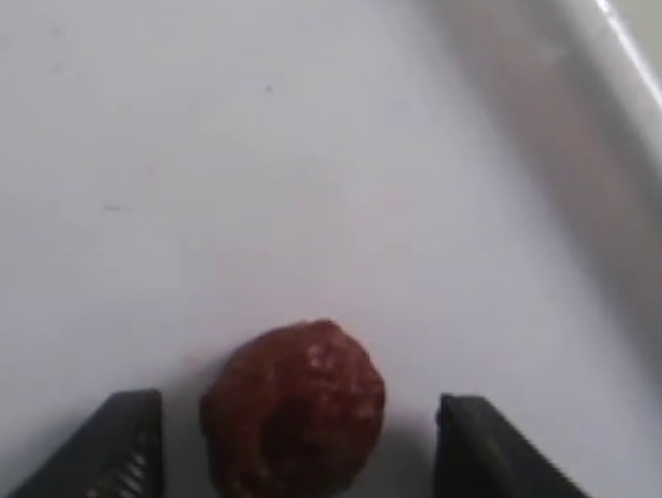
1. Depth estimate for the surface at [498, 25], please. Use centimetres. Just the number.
12.0
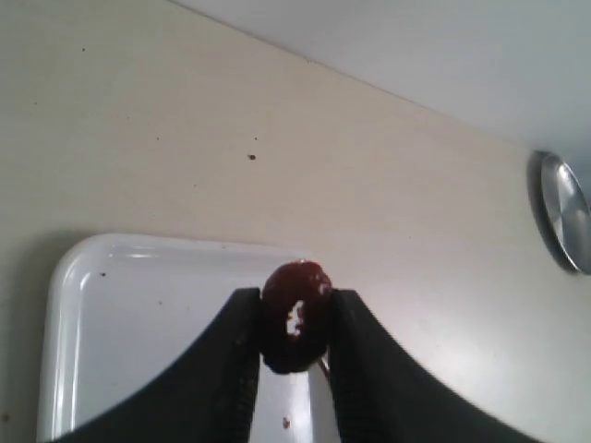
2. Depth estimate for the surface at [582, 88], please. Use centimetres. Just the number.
53.8
